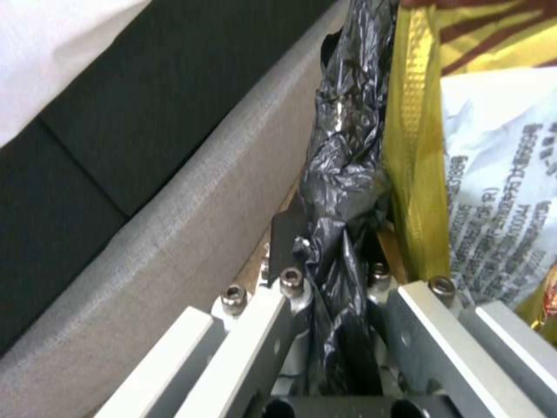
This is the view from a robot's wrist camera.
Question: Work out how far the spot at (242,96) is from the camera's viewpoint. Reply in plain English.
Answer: From where the picture was taken, the spot at (242,96) is about 363 mm away.

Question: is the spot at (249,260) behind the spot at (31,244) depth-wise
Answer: yes

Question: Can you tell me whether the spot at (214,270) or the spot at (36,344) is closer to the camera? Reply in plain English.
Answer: Out of the spot at (214,270) and the spot at (36,344), closest to the camera is the spot at (36,344).

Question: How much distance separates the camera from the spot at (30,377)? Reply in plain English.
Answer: The distance from the camera to the spot at (30,377) is 283 mm.

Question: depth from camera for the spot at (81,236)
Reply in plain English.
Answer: In this image, the depth of the spot at (81,236) is roughly 276 mm.

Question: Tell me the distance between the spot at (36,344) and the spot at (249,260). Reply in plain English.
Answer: The estimated distance from the spot at (249,260) to the spot at (36,344) is 274 mm.

